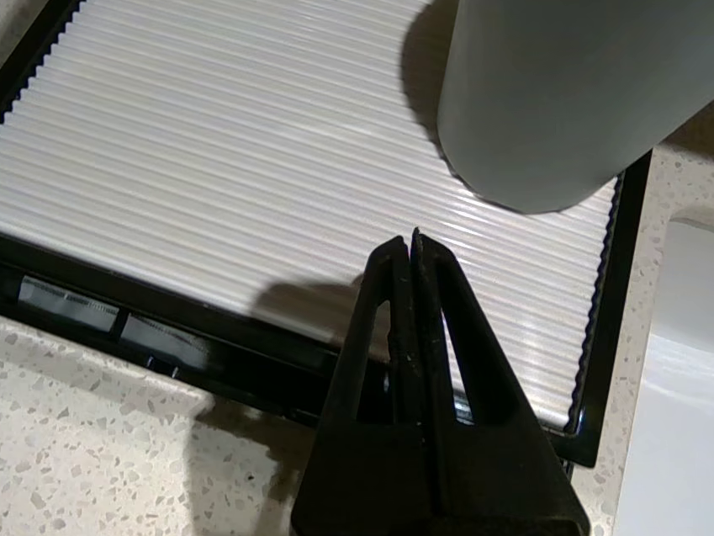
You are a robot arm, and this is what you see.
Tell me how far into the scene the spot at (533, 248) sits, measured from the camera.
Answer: 16.6 cm
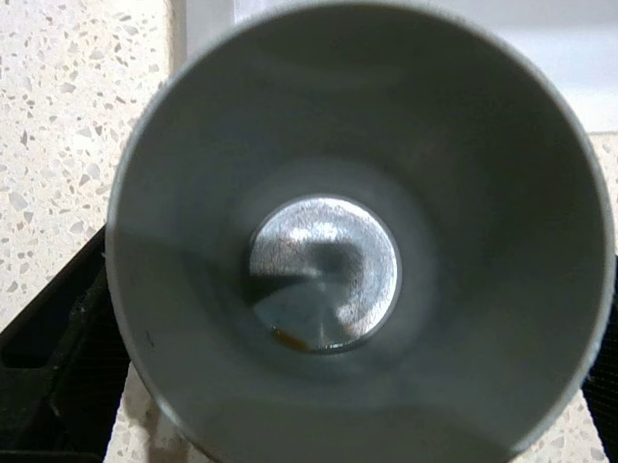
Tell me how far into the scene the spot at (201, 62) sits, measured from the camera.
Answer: 7.9 cm
